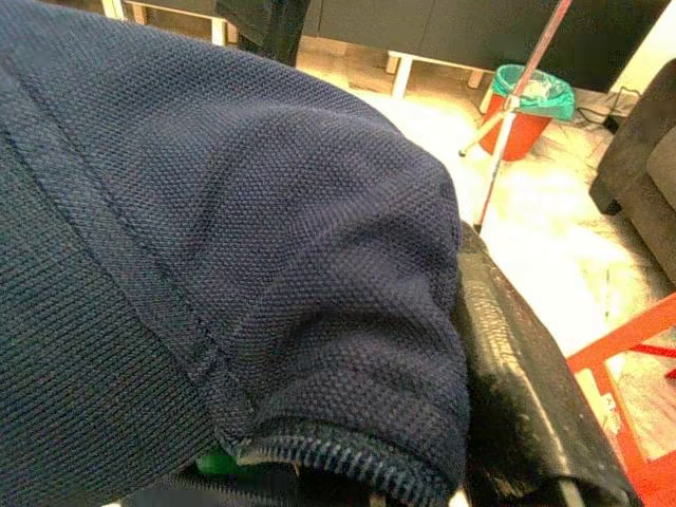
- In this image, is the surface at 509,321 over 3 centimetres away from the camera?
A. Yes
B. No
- A. Yes
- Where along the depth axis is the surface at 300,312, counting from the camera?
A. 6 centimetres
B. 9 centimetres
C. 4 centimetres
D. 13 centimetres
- A. 6 centimetres
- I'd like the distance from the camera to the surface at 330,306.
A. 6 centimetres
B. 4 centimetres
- A. 6 centimetres
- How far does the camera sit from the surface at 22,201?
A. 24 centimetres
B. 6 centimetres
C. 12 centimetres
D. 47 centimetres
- B. 6 centimetres
